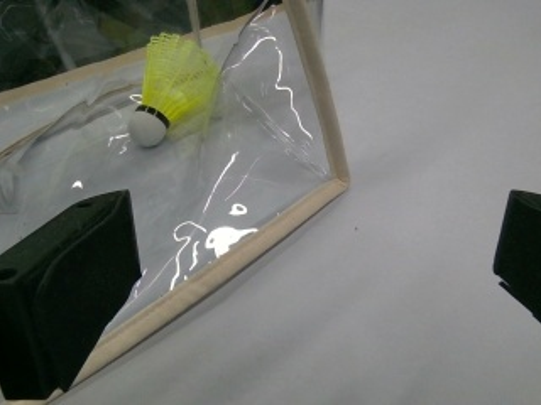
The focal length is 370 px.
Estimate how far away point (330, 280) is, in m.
0.177
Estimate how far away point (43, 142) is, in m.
0.289
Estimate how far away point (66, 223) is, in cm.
7.2
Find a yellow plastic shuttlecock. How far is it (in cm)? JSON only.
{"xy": [181, 70], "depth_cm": 28.6}
